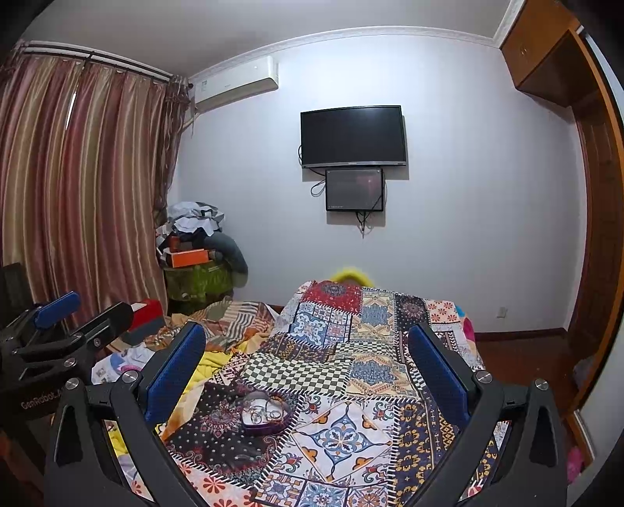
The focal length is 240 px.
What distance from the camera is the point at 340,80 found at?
1.463m

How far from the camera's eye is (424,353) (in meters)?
0.099

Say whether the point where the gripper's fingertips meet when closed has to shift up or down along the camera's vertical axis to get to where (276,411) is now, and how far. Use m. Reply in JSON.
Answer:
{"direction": "down", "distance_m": 0.264}

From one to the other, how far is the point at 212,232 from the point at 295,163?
2.713ft

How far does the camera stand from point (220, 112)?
1847 millimetres

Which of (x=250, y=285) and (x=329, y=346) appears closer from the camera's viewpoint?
(x=329, y=346)

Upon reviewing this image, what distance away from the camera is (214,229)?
5.940 ft

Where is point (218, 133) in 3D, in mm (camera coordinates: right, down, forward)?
(-772, -1131, 1889)

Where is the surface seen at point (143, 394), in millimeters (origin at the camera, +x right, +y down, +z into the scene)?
(-57, 49, 62)

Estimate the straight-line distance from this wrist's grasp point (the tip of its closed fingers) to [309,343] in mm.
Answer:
697

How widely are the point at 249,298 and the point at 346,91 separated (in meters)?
1.891

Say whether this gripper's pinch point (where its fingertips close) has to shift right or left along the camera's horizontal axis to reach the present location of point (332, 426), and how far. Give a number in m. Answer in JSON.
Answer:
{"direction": "right", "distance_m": 0.054}

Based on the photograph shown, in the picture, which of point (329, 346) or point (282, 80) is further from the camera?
point (282, 80)

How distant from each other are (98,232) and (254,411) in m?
1.780

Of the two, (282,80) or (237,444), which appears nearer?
(237,444)

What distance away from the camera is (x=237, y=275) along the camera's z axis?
6.789 feet

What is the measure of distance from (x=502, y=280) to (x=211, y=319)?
200.3 centimetres

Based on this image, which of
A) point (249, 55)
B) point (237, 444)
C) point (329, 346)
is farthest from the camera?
point (249, 55)

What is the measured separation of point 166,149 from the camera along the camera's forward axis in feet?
6.094

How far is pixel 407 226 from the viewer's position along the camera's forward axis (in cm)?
153.7

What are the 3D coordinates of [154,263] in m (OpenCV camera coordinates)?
(-1.224, 0.048, 1.703)

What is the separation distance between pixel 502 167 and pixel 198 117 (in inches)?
105.32

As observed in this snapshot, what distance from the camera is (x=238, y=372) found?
55.1 centimetres

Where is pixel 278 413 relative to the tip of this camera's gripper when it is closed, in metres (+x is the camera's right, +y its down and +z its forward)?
(-0.051, 0.267, 0.271)

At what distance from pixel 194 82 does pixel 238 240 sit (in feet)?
5.985

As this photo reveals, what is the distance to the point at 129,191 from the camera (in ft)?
5.025

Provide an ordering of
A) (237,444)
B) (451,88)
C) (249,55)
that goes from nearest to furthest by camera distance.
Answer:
(237,444), (451,88), (249,55)
